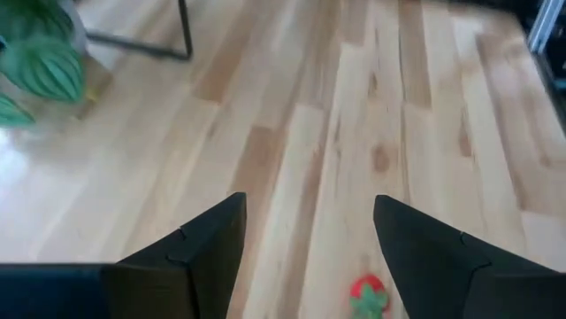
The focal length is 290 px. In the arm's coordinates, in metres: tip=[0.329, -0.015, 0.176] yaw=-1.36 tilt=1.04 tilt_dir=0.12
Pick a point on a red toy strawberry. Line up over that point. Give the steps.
Red toy strawberry: at (368, 295)
Going straight down, the gripper lands at: (270, 309)
Gap right in the picture ≈ 0.083 m
Gap up in the picture ≈ 0.011 m
Picture right, in the arm's axes = (cos(yaw), sin(yaw)) = (cos(-1.36), sin(-1.36)) = (0.209, -0.978)
Picture up, in the arm's axes = (-sin(yaw), cos(yaw)) = (0.978, 0.209)
Move = gap right × picture right + gap up × picture up = 0.083 × (0.209, -0.978) + 0.011 × (0.978, 0.209) = (0.028, -0.079) m
New position = tip + move = (0.329, -0.015) + (0.028, -0.079) = (0.357, -0.094) m
Length of the move = √(0.028² + (-0.079)²) = 0.084 m
Lined up before moving (within 0.02 m)? 0.084 ≥ 0.02, so no
